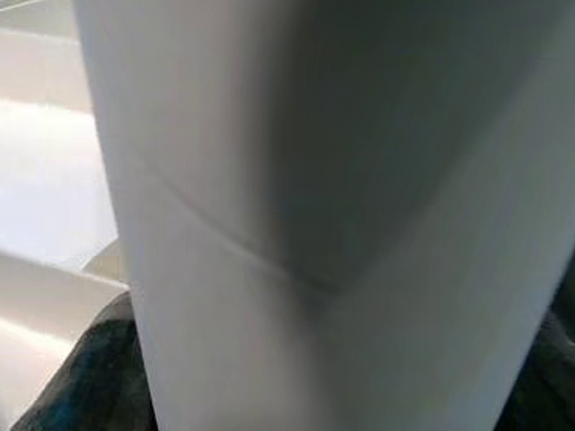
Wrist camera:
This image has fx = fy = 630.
1. Please determine how far apart point <203, 256> and point <561, 349> are. I need it in metres. No need to be exact.
Approximately 0.04 m.
2. Estimate how far from the lens point <203, 256> is. I need it in metres. No need to be exact.
Its depth is about 0.05 m.
3. Tell me the distance from the viewpoint to point <225, 386>. I need it in metres. No need to be exact.
0.05 m.
4. I want to know how far point <535, 10> is from the camera. I need it in metres. No need to be exact.
Depth: 0.05 m.
5. What's the camera's distance to point <261, 340>, in metres? No need to be exact.
Close to 0.05 m.
6. Kindly provide the distance between point <554, 78> and point <261, 340>. I need it in metres. No need to be exact.
That's roughly 0.03 m.
7. camera to point <554, 78> distance pls
I need it in metres. No need to be exact.
0.05 m, roughly.
8. What's the camera's distance to point <561, 349>, in metres? No need to be exact.
Around 0.07 m.
